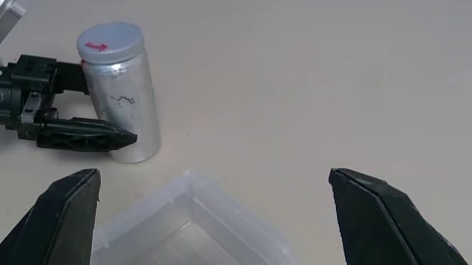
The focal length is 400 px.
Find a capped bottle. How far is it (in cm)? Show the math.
Location: (120, 92)
Edges: (106, 24), (138, 162)
Size in the image = sqrt((138 - 106)^2 + (162 - 24)^2) = 142 px
Physical size: about 12.2 cm
Distance from the camera = focal length * physical size / size in the image = 400 * 12.2 / 142 = 34.4 cm
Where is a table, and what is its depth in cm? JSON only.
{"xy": [370, 39], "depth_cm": 49.5}
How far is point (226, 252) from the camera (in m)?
0.295
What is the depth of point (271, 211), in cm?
31.2
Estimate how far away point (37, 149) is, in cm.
40.8
